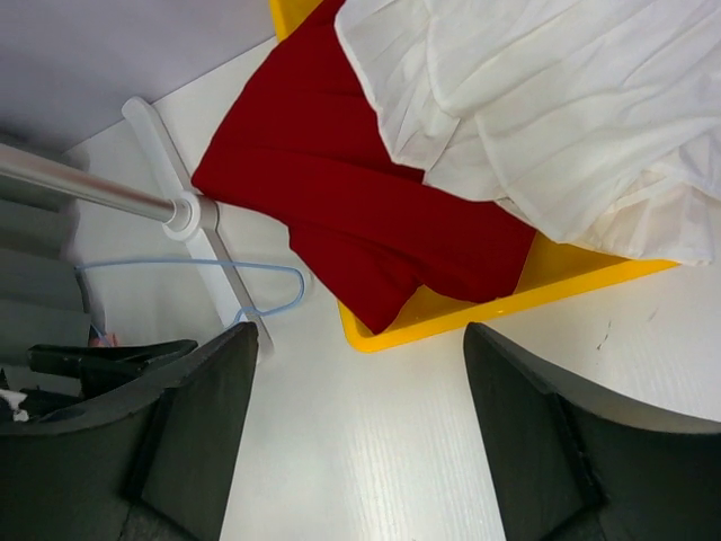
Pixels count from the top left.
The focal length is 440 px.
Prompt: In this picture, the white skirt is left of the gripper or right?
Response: Right.

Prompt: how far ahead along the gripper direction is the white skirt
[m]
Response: 0.150m.

